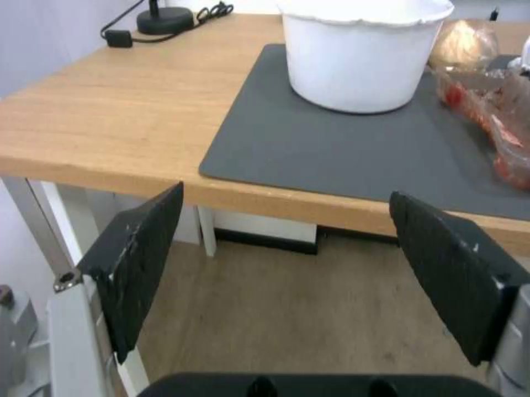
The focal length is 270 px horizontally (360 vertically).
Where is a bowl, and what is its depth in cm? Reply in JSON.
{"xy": [362, 55], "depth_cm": 30.8}
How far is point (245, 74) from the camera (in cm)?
46.5
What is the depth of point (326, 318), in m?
1.039
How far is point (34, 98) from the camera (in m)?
0.411
